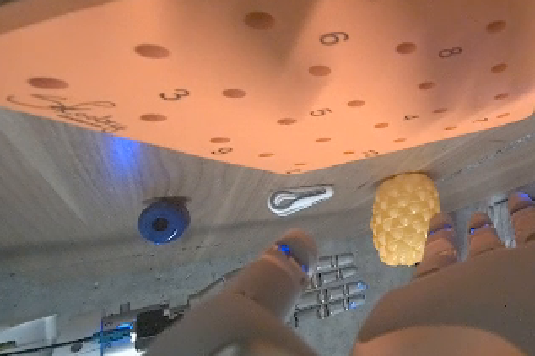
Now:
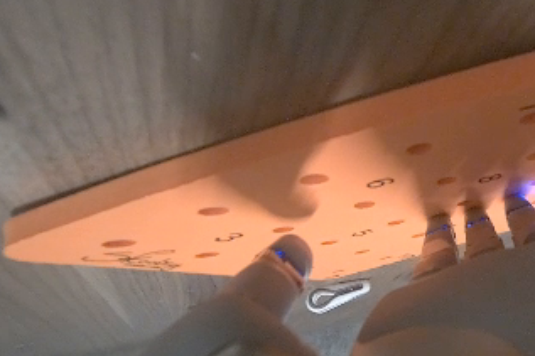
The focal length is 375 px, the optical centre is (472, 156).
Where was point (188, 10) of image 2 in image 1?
out of view
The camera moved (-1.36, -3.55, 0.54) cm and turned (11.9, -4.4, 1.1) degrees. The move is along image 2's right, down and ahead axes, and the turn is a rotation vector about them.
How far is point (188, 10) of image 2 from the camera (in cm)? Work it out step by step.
In image 1: out of view, so can't triangulate
Estimated depth ≈ 6.9 cm
